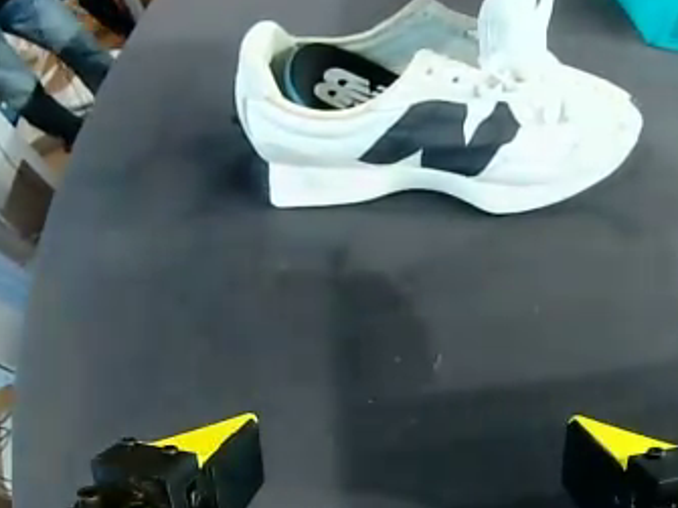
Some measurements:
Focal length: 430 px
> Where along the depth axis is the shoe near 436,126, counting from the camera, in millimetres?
233 mm
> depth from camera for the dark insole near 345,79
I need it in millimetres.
259 mm
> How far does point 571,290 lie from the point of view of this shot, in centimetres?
25.0 cm
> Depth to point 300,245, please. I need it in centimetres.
29.5 cm
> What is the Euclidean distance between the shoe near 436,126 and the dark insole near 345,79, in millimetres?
70 mm
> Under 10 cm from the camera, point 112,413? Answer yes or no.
No
